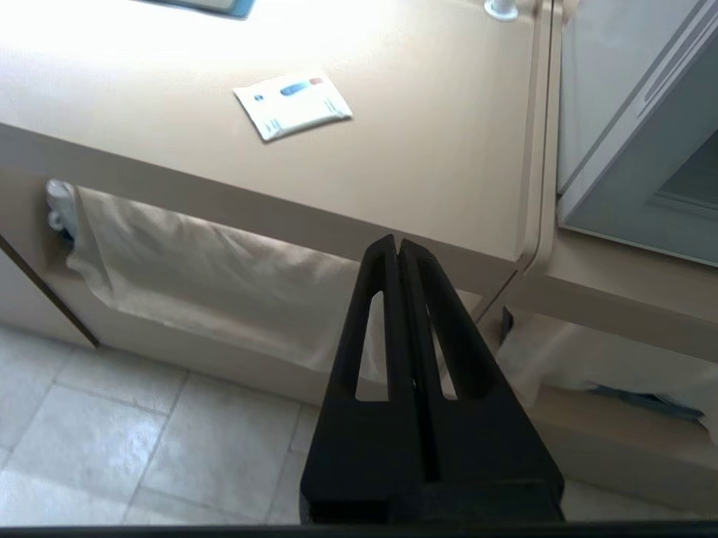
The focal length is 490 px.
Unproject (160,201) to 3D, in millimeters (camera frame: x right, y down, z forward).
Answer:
(-252, -85, 617)

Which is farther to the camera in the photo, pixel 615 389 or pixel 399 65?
pixel 615 389

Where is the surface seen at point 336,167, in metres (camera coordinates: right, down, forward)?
(-0.027, -0.121, 0.588)

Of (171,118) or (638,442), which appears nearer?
(171,118)

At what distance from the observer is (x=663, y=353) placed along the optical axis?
85.1 centimetres

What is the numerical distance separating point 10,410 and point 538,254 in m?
1.373

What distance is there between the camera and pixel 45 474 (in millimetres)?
1196

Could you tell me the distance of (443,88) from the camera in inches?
27.14

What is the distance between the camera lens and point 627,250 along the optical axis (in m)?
0.579

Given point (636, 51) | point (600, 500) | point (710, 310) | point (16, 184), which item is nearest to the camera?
point (636, 51)

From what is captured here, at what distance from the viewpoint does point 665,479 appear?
1.101 metres

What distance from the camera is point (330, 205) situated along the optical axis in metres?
0.557

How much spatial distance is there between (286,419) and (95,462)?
0.488 meters

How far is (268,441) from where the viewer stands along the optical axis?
127.8 cm

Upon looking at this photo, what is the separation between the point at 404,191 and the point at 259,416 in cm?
92.9

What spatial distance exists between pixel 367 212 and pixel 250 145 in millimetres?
168

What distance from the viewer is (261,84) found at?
0.642m

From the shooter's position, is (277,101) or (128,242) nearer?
(277,101)

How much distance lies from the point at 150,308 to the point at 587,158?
2.770 feet

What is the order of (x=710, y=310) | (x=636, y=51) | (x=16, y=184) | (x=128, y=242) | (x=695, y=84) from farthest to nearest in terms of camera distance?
1. (x=128, y=242)
2. (x=16, y=184)
3. (x=710, y=310)
4. (x=636, y=51)
5. (x=695, y=84)

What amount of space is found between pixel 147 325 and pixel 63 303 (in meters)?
0.218

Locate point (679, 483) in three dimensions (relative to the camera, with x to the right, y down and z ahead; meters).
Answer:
(0.728, 0.487, 1.097)

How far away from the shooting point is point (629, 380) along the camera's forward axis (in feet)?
3.049
